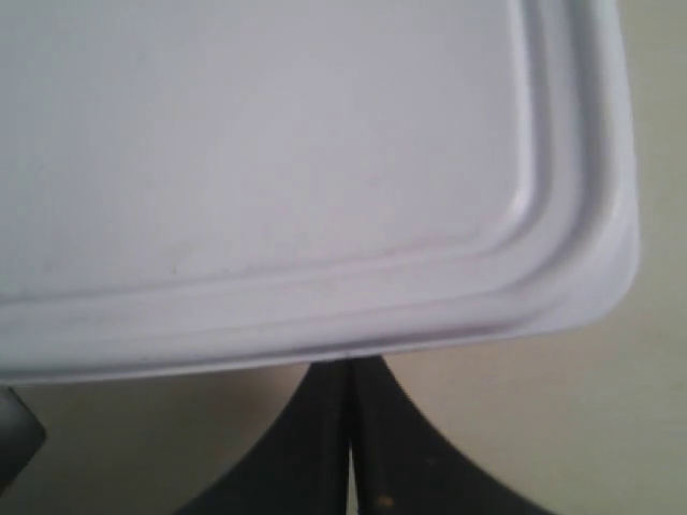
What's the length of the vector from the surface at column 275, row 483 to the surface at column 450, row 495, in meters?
Approximately 0.022 m.
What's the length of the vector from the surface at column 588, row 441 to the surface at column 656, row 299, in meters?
Approximately 0.040 m.
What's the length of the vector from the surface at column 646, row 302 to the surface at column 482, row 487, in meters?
Approximately 0.095 m.
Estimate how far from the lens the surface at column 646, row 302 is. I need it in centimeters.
Approximately 13.7 cm.
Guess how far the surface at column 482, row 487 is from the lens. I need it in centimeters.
Approximately 6.5 cm.
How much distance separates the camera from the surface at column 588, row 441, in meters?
Approximately 0.134 m.
